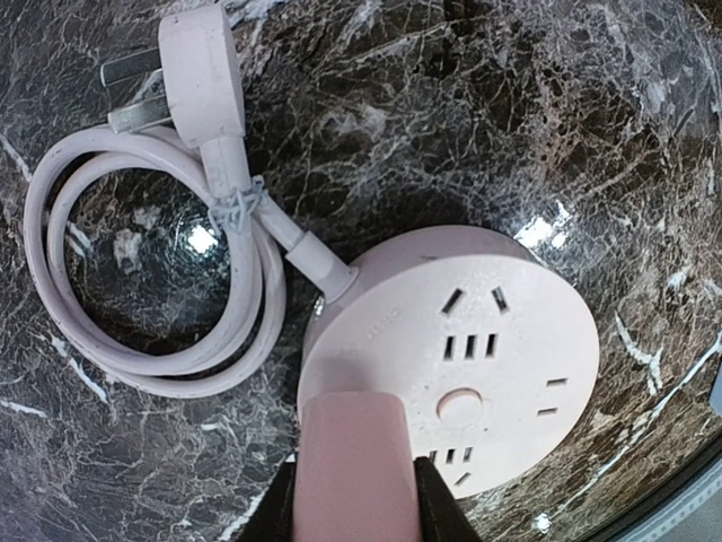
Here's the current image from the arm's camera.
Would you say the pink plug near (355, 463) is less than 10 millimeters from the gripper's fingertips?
No
